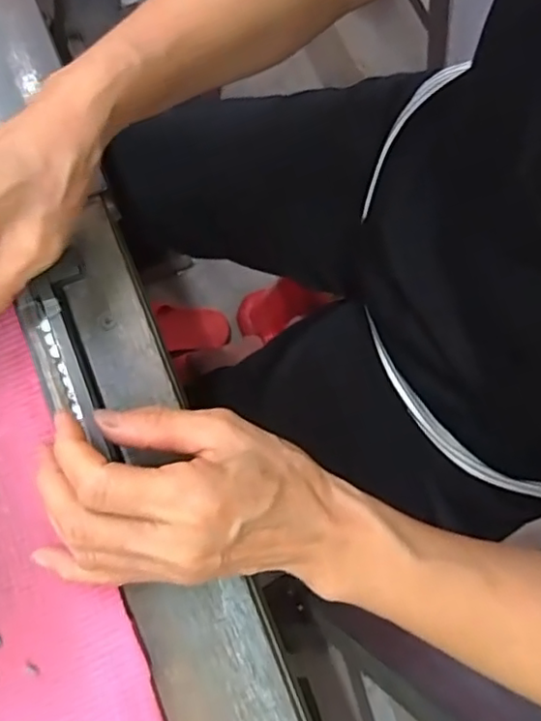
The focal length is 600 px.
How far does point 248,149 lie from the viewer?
46.7 centimetres

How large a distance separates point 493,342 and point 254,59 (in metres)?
0.207

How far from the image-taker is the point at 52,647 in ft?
0.976

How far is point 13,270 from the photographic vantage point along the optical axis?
26.0 cm

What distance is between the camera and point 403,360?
1.523ft

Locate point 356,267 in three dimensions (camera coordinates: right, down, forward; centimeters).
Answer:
(6.7, -7.8, 48.3)

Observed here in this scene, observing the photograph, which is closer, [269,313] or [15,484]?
[15,484]

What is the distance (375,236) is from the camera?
0.450 meters

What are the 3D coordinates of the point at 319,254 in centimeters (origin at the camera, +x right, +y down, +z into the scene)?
(3.9, -9.2, 49.8)

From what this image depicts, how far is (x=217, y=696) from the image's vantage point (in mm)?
313

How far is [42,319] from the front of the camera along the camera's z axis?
0.298 metres

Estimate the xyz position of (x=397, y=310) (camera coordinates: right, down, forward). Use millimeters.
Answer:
(89, -40, 443)

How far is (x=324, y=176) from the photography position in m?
0.470

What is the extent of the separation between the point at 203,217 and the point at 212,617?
0.955ft

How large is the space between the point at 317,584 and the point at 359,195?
29.4 centimetres

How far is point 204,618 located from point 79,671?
0.209 ft

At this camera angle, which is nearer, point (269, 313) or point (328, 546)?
point (328, 546)

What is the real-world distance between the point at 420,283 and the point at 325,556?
0.195 meters

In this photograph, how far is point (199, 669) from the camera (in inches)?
12.38

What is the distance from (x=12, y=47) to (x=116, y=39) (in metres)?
0.120
